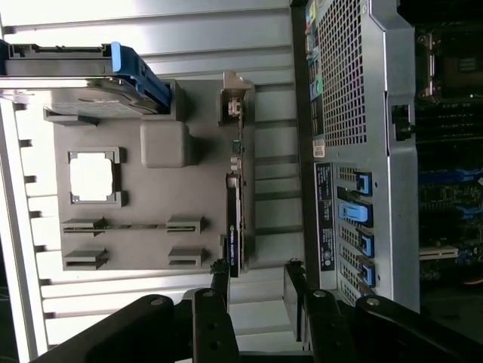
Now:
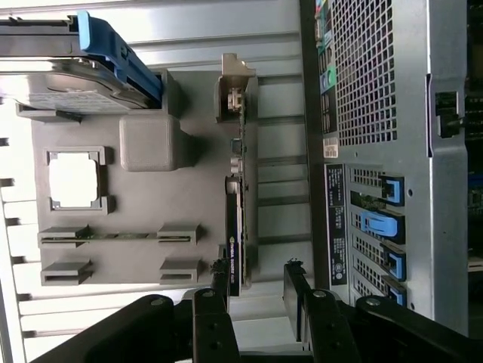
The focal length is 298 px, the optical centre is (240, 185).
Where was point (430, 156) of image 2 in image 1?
[388, 155]
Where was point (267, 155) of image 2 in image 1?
[263, 155]
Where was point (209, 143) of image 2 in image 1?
[211, 144]
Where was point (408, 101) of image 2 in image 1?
[373, 111]
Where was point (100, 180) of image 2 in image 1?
[115, 177]
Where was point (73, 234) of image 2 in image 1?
[91, 225]
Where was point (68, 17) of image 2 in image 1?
[102, 45]
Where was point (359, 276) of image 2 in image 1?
[344, 261]
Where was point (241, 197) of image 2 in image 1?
[239, 191]
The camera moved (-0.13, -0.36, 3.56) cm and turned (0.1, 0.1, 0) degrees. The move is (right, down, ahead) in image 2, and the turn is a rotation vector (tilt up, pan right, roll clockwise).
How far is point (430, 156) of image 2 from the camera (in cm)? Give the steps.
Match in image 1: (388, 155)
Lens distortion: small
Corrected for the turn = (388, 155) rotated by (-0.1, -0.1, 0) degrees = (387, 156)
Disparity in x = 387 - 430 = -43 px
Pixels from centre = 387 - 240 = 147 px
Depth = (focal length * move right - pixels from centre * move ahead) / disparity = (298 * (-0.13) - 147 * 3.56) / (-43) = (-38.74 - 523.32) / (-43) = -562.06 / (-43) = 13.1 cm
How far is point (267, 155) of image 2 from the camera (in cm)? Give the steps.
Match in image 1: (263, 155)
Lens distortion: small
Corrected for the turn = (263, 155) rotated by (-0.1, -0.1, 0) degrees = (262, 156)
Disparity in x = 262 - 267 = -5 px, too small to triangulate
Estimated depth ~ 29.7 cm
